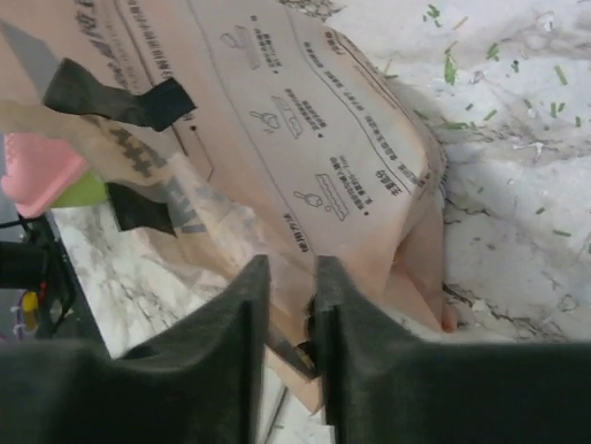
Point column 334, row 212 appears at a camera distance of 16.9 cm.
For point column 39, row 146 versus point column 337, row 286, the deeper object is point column 39, row 146.
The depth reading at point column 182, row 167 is 15.1 cm.
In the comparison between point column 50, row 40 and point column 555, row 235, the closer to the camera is point column 50, row 40.
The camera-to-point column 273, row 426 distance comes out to 33.2 cm.
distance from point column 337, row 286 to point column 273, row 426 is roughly 25.9 cm
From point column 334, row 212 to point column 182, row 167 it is 5.7 cm.
